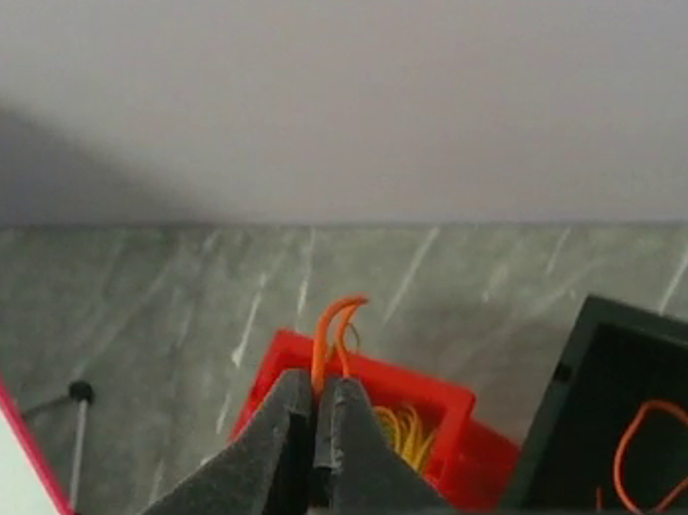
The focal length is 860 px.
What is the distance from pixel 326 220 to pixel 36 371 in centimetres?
27.9

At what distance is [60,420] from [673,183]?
45.4 cm

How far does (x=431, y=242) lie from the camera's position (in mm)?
501

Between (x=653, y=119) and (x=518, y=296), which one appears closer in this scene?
(x=653, y=119)

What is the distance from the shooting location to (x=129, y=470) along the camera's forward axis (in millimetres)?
568

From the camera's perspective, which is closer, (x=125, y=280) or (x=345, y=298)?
(x=345, y=298)

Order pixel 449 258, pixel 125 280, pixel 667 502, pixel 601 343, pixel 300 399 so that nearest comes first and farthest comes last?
pixel 300 399 < pixel 601 343 < pixel 667 502 < pixel 449 258 < pixel 125 280

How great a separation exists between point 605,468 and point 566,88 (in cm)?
16.3

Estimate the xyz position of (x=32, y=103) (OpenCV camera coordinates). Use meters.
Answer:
(-0.186, -0.092, 0.520)

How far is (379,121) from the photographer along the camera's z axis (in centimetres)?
42.0

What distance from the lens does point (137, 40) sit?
1.359 ft

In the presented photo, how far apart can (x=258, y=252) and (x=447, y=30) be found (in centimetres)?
27.4

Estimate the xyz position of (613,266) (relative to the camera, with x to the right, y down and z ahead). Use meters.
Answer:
(0.136, 0.005, 0.430)

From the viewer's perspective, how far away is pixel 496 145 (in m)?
0.409

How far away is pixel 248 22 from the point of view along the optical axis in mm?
375

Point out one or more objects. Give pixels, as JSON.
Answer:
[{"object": "orange-red cable", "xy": [338, 335]}]

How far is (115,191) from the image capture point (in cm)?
61.2

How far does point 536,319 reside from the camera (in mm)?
443
